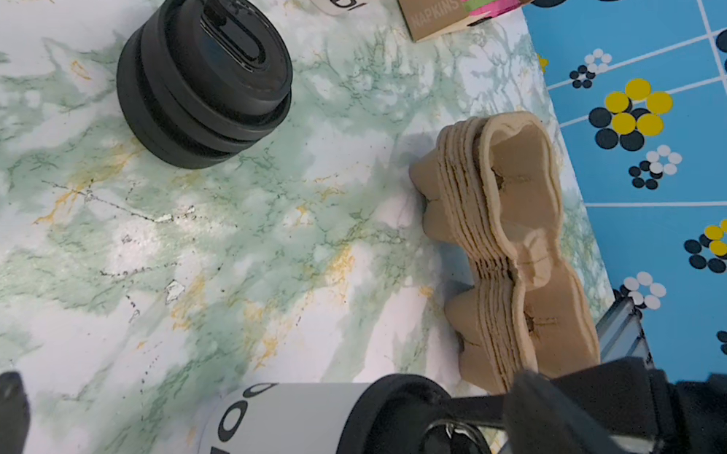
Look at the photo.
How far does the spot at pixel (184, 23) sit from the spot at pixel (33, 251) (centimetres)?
12.2 cm.

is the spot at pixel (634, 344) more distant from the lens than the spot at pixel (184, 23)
Yep.

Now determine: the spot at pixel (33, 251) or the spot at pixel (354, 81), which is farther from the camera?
The spot at pixel (354, 81).

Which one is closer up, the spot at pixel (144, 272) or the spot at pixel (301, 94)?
The spot at pixel (144, 272).

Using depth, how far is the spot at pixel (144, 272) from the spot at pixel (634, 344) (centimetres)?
70.2 cm.

